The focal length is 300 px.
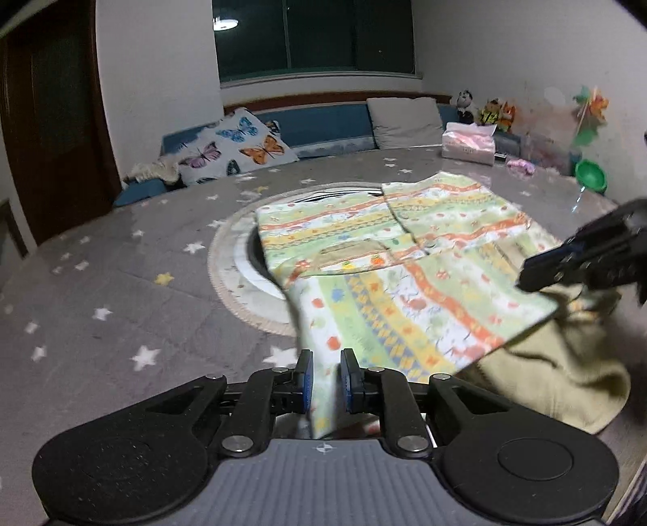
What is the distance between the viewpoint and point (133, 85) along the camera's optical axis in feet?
4.231

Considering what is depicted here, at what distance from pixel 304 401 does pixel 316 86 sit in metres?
2.728

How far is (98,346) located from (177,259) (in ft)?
0.445

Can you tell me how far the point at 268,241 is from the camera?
0.320 meters

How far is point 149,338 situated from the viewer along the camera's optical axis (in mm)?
211

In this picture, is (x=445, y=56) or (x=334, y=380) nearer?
(x=334, y=380)

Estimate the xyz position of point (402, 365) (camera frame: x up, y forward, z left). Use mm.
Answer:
(-46, 159, -42)

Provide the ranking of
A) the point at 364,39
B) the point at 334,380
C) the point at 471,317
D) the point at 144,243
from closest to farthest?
the point at 334,380
the point at 471,317
the point at 144,243
the point at 364,39

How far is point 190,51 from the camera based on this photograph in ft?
4.385

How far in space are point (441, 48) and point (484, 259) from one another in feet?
10.200

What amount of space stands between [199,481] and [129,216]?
21.72 inches

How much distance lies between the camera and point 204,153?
1.377 m

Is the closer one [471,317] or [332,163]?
[471,317]

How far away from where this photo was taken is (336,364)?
0.164 metres

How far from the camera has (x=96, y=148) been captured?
55.96 inches

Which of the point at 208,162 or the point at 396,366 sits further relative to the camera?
the point at 208,162

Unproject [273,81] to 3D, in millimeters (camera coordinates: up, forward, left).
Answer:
(1673, 2059, 437)

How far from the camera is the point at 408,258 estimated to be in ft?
0.906

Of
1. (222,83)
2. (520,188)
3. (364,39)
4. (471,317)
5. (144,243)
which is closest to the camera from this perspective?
(471,317)

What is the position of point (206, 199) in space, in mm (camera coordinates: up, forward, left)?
(140, 460, 200)

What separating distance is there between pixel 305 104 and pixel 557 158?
73.69 inches

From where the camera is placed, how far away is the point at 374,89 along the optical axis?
2.408 metres

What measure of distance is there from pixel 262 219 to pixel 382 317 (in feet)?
0.753
